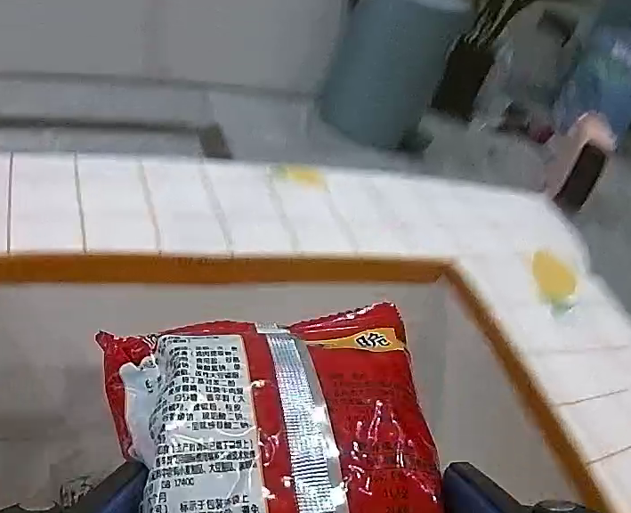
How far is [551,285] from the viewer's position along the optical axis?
516mm

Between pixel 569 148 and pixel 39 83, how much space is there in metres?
1.263

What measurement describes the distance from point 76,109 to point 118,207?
0.989 meters

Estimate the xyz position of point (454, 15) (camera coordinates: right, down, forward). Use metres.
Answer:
(0.296, -0.519, 1.345)

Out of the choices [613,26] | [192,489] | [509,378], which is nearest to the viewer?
[192,489]

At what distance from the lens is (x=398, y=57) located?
4.568 feet

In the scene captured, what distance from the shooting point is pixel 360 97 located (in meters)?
1.465

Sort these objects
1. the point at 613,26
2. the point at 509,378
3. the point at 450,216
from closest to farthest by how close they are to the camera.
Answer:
the point at 509,378 < the point at 450,216 < the point at 613,26

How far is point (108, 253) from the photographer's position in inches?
8.89

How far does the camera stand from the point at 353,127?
151.0 cm

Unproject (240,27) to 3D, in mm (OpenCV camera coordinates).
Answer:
(-164, -515, 1428)

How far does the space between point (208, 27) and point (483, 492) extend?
4.678 feet

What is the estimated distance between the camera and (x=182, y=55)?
4.694 feet

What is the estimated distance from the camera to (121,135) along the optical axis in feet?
4.167

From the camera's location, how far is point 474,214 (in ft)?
1.849

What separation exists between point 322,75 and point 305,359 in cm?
151.3

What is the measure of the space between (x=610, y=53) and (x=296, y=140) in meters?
1.200

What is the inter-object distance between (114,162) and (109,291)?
255 mm

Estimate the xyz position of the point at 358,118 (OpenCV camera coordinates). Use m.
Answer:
(0.097, -0.315, 1.495)

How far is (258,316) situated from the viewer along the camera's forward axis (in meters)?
0.266

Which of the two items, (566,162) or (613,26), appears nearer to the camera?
(566,162)

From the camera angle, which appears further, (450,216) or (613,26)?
(613,26)

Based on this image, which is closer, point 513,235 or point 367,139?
point 513,235
